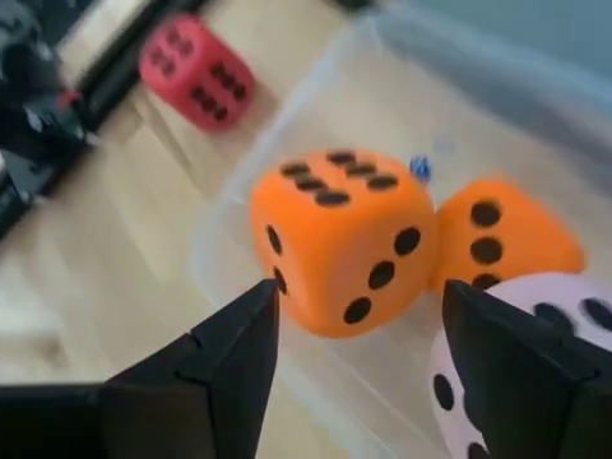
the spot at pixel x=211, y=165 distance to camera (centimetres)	44.8
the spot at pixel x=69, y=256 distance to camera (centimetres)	50.7
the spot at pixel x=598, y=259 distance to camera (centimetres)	27.4
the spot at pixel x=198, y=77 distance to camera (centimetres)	38.7
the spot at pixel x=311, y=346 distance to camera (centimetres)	34.9
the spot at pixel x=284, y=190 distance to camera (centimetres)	21.0
